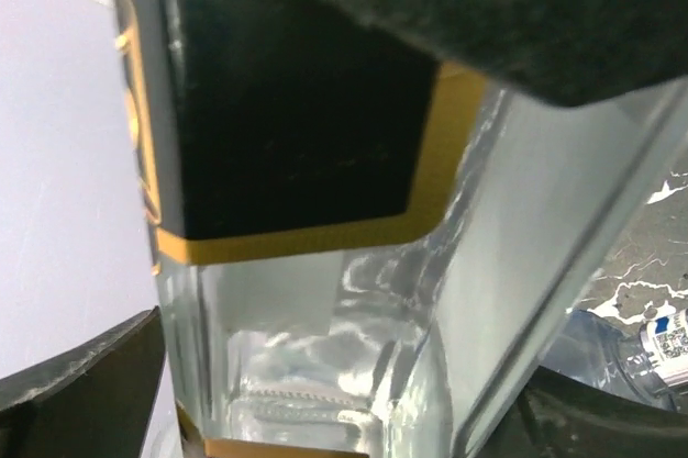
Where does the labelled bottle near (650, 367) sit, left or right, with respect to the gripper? right
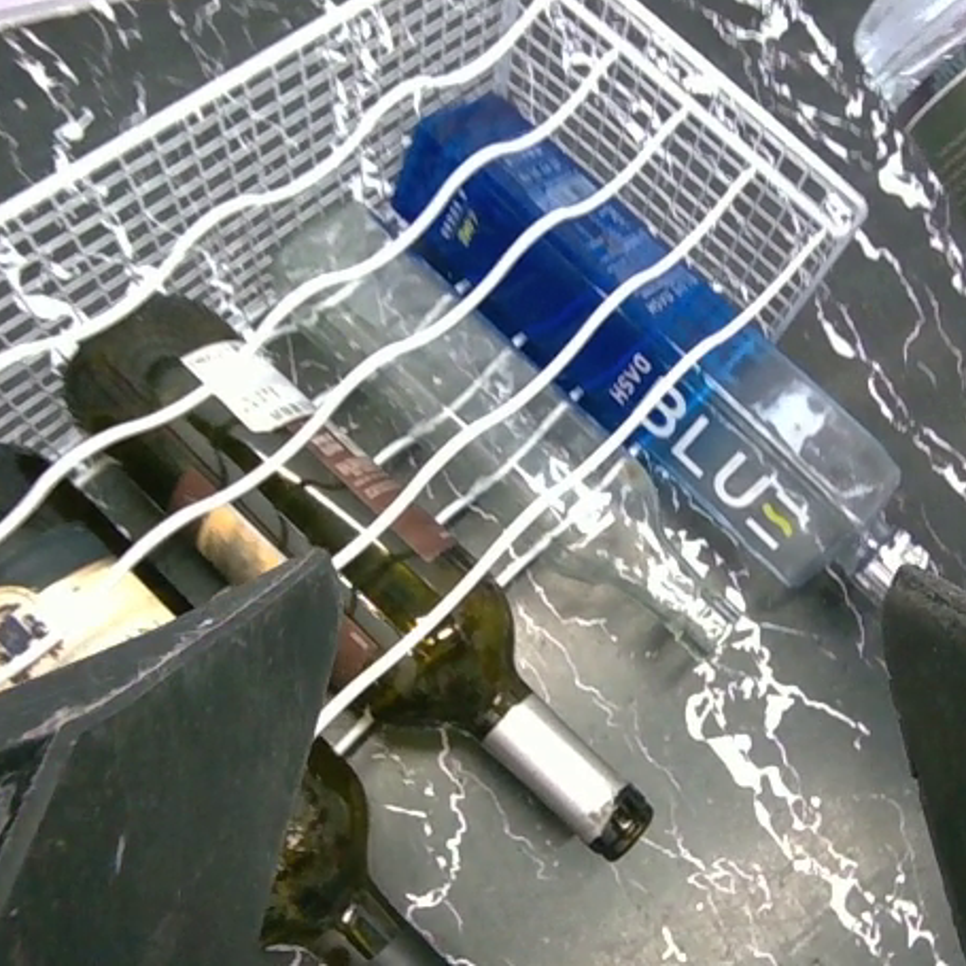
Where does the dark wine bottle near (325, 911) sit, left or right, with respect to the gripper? left
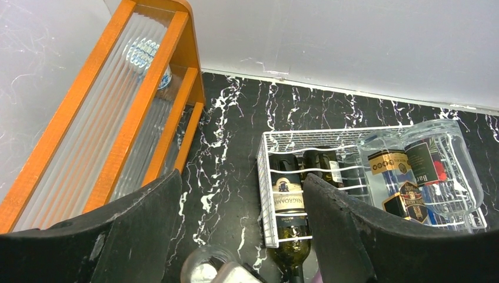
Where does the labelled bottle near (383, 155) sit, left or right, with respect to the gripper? right
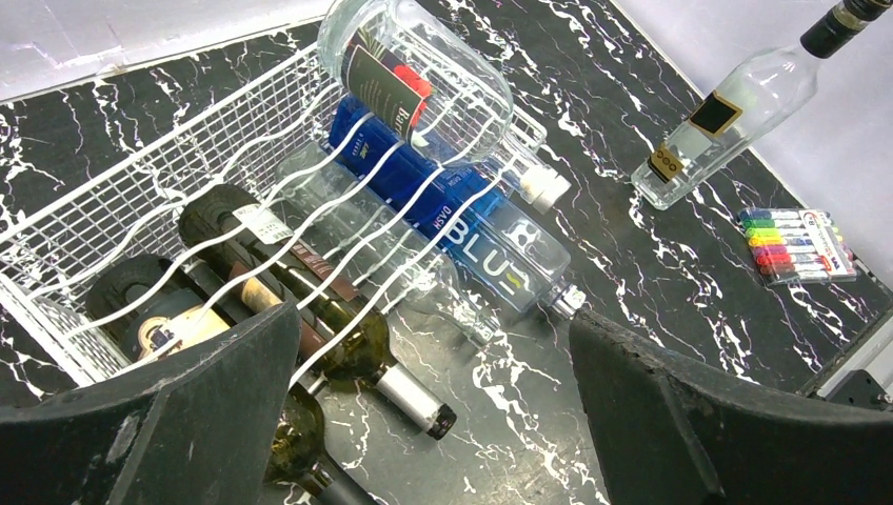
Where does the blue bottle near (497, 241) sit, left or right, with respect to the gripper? right
